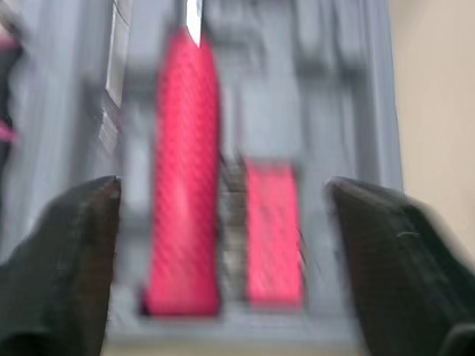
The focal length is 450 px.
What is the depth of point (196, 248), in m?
0.144
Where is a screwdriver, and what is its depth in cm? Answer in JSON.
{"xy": [183, 282], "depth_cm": 13.9}
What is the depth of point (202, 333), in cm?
13.8
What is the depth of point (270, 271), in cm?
14.0
